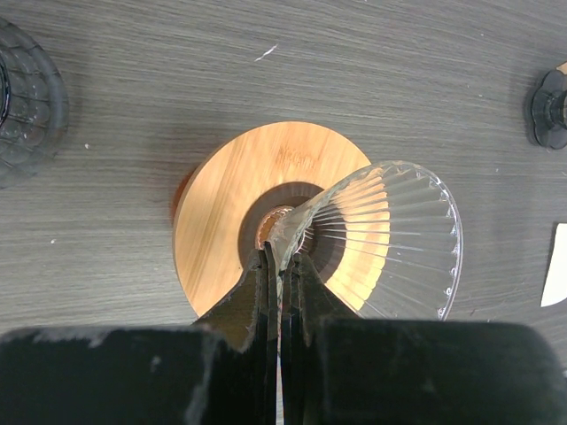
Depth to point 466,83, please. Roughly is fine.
41 centimeters

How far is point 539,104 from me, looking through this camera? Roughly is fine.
45 centimeters

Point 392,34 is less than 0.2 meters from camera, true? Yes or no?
No

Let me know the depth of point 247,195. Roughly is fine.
18 centimeters

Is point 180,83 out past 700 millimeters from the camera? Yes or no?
No

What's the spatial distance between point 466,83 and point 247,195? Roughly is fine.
34 centimeters

